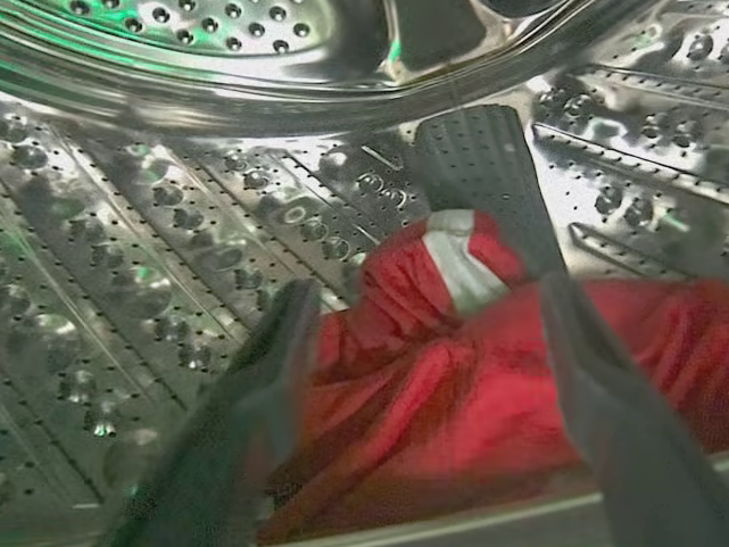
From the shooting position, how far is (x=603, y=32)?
316 mm

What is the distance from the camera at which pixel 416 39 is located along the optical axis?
342 millimetres

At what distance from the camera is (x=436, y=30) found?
0.337 m

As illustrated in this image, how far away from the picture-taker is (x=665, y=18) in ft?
0.961
